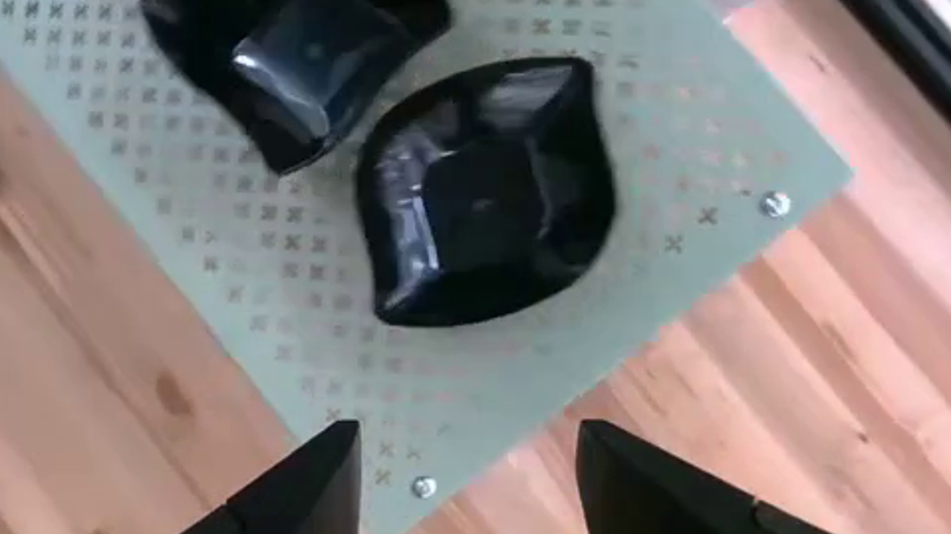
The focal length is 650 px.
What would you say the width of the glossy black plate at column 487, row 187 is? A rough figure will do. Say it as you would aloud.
Nine centimetres

